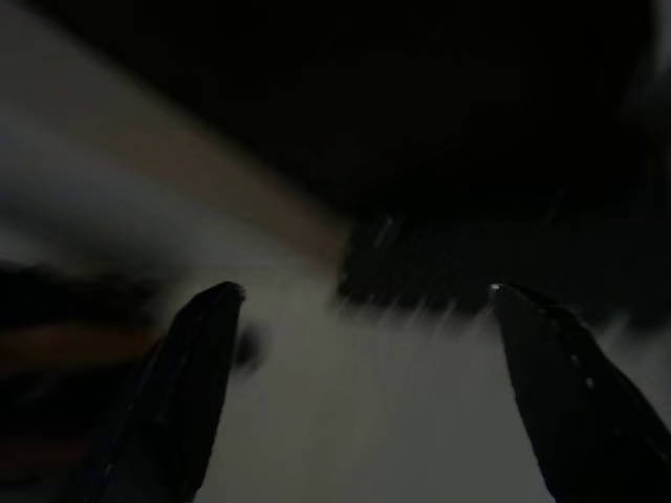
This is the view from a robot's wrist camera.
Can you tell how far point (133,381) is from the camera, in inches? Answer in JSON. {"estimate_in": 2.7}
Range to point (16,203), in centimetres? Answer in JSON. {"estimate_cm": 84.0}
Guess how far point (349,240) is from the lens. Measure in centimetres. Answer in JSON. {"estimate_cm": 93.1}
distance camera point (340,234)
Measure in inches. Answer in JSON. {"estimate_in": 36.8}
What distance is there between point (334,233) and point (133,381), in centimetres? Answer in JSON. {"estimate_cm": 86.2}
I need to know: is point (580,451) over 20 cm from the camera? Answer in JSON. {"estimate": false}
